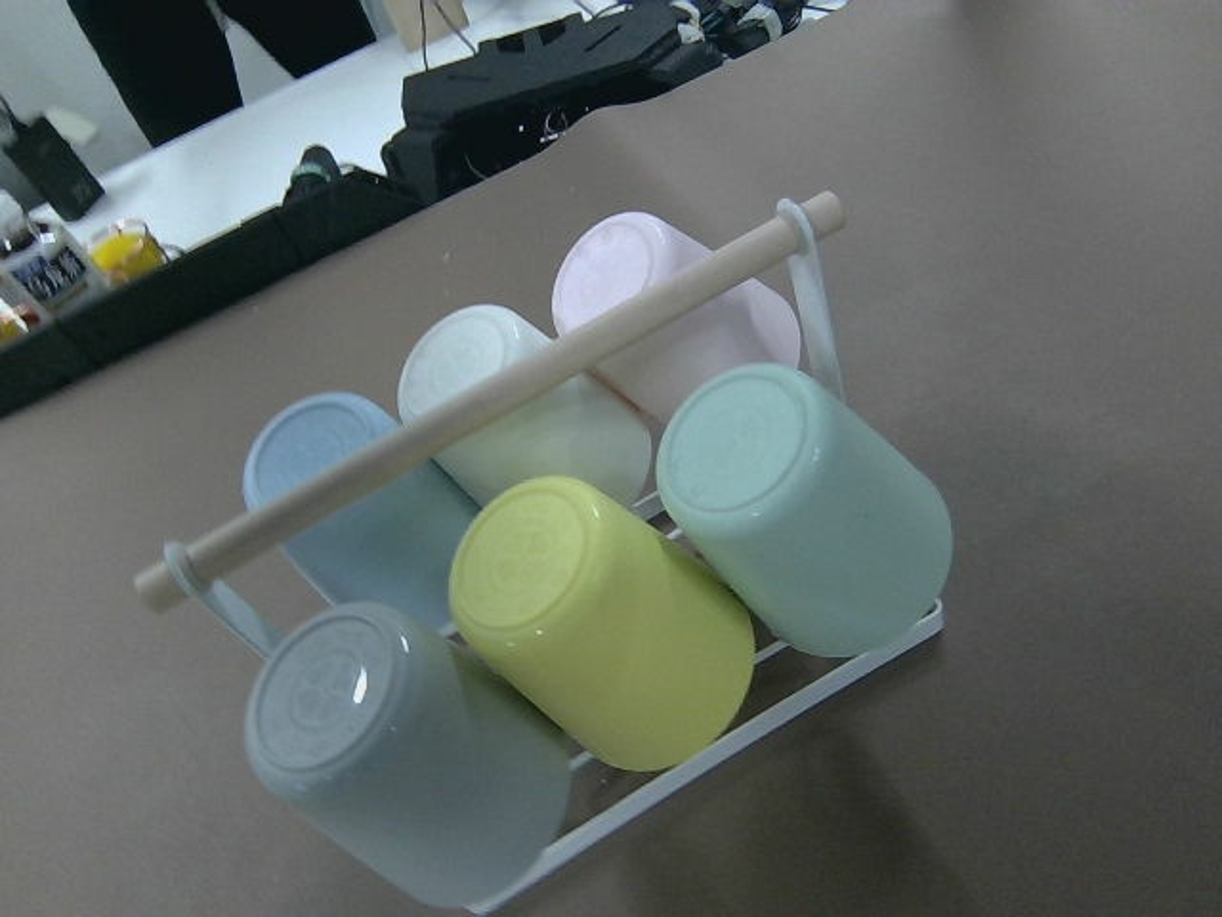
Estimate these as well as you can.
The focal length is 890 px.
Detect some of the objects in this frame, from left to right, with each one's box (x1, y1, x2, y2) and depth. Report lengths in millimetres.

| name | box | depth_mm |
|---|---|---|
| clear plastic bottle | [0, 191, 109, 313] | 708 |
| yellow cup | [90, 220, 168, 285] | 790 |
| white cup rack | [136, 191, 943, 915] | 269 |
| light blue cup | [242, 392, 477, 629] | 317 |
| light blue cup | [244, 604, 571, 907] | 230 |
| yellow cup | [451, 478, 754, 770] | 246 |
| pale pink cup | [552, 212, 800, 422] | 325 |
| light blue cup | [657, 363, 953, 657] | 243 |

